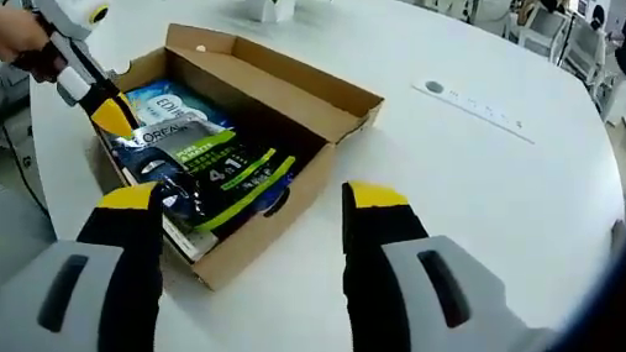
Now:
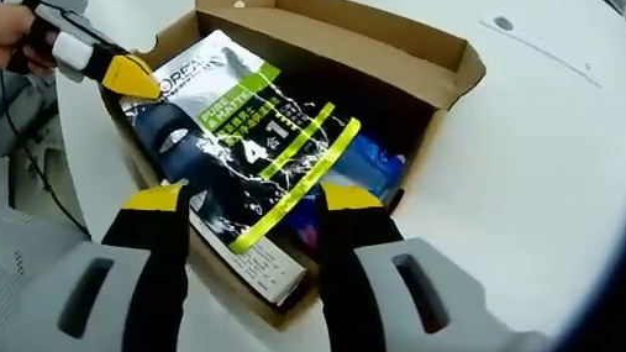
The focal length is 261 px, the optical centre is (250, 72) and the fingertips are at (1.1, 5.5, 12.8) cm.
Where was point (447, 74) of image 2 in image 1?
[353, 121]
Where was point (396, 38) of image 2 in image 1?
[324, 92]
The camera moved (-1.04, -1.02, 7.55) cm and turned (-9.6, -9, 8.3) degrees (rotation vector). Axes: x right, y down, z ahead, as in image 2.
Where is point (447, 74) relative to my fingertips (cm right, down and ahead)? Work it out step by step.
Match in image 1: (353, 121)
Lens distortion: too large to triangulate
Depth by eye ≈ 21.2 cm
Right of the camera ≈ 20.2 cm
Down from the camera ≈ 0.3 cm
Offset = (right, down, depth) - fingertips = (20.2, 0.3, 21.2) - (1.1, 5.5, 12.8) = (19.1, -5.2, 8.4) cm
Between the fingers? no
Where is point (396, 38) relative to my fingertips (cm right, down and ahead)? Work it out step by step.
Match in image 1: (324, 92)
Lens distortion: too large to triangulate
Depth by eye ≈ 28.0 cm
Right of the camera ≈ 17.8 cm
Down from the camera ≈ -4.1 cm
Offset = (right, down, depth) - fingertips = (17.8, -4.1, 28.0) - (1.1, 5.5, 12.8) = (16.7, -9.6, 15.2) cm
Between the fingers? no
